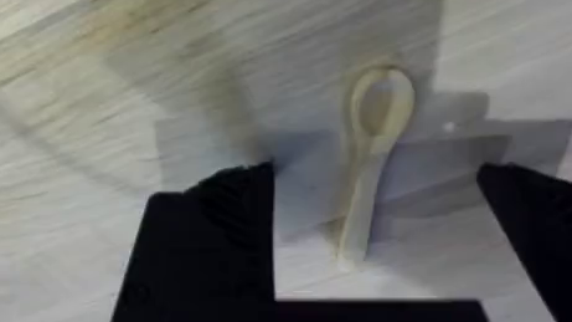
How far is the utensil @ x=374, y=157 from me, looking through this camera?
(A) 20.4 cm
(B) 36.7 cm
A
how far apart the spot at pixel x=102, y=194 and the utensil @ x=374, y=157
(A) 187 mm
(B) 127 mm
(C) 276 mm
B
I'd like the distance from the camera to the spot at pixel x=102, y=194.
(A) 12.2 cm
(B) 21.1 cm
B
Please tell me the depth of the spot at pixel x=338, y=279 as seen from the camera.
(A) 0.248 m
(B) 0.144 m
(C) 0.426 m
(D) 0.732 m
A
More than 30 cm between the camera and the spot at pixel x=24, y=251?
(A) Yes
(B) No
B
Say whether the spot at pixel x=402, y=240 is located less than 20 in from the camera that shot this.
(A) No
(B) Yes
B
